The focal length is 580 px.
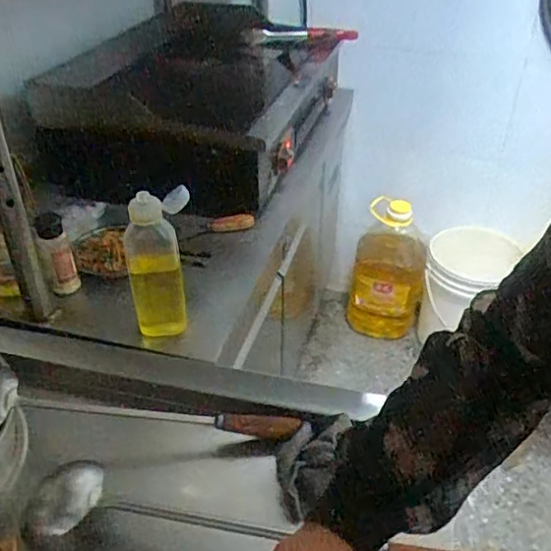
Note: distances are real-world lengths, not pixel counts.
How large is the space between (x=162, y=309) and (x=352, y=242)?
1.28 metres

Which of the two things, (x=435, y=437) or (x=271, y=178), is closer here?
(x=435, y=437)

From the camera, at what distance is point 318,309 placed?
209.4 cm

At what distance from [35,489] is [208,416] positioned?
210 millimetres

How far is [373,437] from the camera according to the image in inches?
15.91

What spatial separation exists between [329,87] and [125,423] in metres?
1.00

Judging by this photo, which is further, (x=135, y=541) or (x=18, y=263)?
(x=18, y=263)

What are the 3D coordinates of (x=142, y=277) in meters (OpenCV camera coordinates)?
(-0.177, 0.003, 0.765)

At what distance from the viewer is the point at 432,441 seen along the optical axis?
1.337 feet

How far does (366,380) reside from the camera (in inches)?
69.37

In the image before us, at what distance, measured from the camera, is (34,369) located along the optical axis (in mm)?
817

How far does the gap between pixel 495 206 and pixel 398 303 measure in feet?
1.39

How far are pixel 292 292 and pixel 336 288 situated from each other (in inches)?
11.26

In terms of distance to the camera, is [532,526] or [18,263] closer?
[18,263]

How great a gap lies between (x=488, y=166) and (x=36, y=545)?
1629mm

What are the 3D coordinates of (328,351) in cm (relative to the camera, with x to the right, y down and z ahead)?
(16.9, 24.4, 184.7)

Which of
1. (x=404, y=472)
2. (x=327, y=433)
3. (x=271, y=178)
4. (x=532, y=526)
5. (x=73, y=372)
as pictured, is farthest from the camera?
(x=532, y=526)

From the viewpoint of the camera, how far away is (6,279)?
88.9 centimetres

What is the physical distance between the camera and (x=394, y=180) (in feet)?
5.86

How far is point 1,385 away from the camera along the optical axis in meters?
0.69

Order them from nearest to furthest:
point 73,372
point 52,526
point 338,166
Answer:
point 52,526, point 73,372, point 338,166

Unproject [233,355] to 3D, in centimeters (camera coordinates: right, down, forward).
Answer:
(-7.1, 13.6, 97.8)

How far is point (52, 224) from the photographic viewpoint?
846 mm
